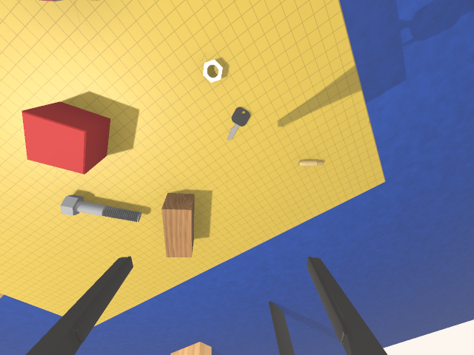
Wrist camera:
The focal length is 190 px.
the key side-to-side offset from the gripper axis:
0.5 inches right
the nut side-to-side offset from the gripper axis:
0.8 inches left
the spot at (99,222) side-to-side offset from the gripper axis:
8.2 inches left
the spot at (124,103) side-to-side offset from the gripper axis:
4.7 inches left
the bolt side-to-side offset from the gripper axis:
8.1 inches left
